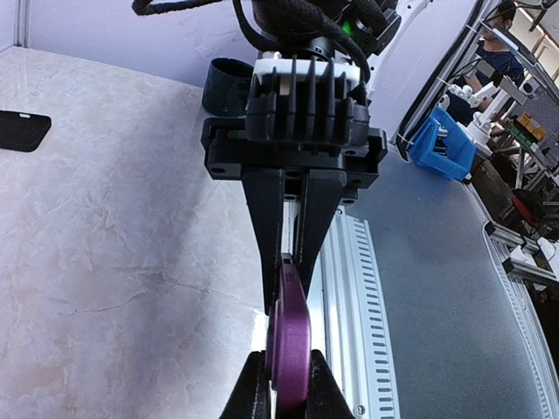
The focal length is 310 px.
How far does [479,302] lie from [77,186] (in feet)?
2.032

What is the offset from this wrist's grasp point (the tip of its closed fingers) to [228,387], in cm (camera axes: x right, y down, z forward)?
(-4.6, 10.1, 13.8)

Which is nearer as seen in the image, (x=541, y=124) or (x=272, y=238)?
(x=272, y=238)

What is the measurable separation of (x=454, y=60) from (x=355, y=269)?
1.755ft

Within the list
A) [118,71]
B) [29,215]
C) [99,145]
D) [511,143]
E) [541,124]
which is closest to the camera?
[29,215]

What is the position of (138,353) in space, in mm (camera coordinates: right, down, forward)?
(-120, 121, 223)

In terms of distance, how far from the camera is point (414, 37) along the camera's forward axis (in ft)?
1.811

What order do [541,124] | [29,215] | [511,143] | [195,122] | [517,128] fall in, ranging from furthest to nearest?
1. [511,143]
2. [517,128]
3. [541,124]
4. [195,122]
5. [29,215]

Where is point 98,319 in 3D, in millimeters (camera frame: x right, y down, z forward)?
(-160, 96, 227)

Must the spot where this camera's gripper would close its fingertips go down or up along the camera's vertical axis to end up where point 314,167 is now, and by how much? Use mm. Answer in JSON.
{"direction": "up", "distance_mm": 72}

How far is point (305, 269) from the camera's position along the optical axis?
152mm

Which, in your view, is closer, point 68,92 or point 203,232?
point 203,232

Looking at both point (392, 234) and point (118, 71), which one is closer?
point (392, 234)

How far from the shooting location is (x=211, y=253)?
32.5 cm

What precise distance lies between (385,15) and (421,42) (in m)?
0.435

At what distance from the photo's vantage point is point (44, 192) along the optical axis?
0.283 metres

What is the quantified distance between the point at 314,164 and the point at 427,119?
2.147ft

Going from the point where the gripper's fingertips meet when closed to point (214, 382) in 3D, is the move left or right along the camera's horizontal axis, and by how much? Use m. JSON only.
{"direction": "left", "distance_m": 0.058}

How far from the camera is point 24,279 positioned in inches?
8.42

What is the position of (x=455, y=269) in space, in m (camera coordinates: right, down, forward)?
(0.302, 0.102, 0.469)

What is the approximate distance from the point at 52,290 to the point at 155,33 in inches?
22.60

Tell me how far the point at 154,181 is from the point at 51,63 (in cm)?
42.5

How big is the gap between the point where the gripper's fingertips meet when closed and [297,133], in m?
0.077

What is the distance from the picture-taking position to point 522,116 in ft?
9.623

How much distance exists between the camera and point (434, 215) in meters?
0.565

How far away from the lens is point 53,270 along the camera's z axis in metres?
0.235

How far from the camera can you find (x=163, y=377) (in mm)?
218
